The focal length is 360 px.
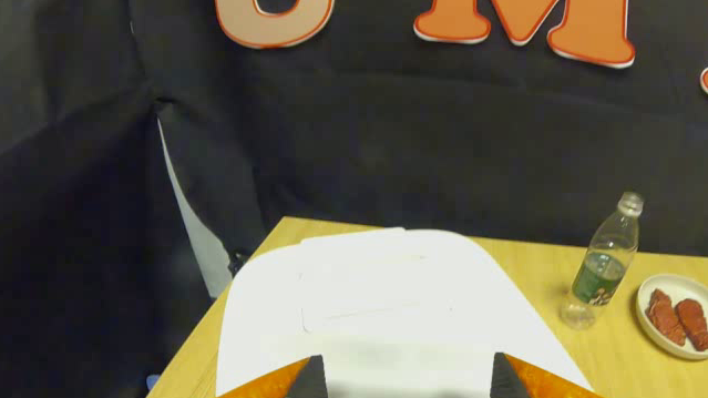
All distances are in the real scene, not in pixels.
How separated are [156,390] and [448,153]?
0.614 meters

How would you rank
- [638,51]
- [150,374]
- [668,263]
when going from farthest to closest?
[150,374]
[668,263]
[638,51]

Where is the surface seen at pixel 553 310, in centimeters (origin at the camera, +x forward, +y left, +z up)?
(42.4, -28.2, -18.1)

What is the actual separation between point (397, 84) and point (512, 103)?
0.189 m

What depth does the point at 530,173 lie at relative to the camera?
21.85 inches

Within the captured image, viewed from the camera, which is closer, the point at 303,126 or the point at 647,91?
the point at 647,91

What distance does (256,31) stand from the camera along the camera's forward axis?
1.892ft

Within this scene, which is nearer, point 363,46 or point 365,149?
point 363,46

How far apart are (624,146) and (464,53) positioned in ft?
1.061

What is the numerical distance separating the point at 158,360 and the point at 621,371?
3.513 feet

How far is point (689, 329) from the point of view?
0.986ft

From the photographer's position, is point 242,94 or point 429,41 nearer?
point 429,41

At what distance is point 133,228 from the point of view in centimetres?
73.2

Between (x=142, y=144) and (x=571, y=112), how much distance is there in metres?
0.885

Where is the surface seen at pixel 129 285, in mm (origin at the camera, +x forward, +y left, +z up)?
(718, 560, -223)

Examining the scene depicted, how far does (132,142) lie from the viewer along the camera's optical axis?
2.279ft

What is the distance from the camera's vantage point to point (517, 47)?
45.1cm

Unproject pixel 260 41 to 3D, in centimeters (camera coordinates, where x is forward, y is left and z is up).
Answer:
(58.6, 18.1, 33.2)

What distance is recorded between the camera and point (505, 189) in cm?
58.8

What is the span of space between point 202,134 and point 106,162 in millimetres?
243

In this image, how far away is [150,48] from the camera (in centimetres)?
64.8

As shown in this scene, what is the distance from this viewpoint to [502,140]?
0.543 m

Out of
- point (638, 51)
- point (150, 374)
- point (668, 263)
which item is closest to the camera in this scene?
point (638, 51)
